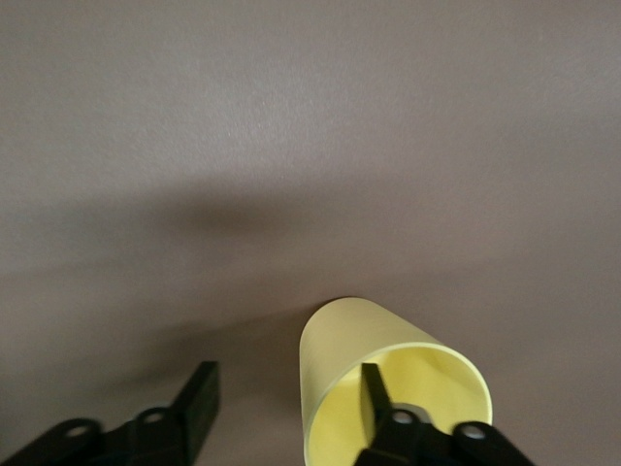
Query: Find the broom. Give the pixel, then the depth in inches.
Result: no broom in this image
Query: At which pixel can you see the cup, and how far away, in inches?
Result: (359,341), 6 inches
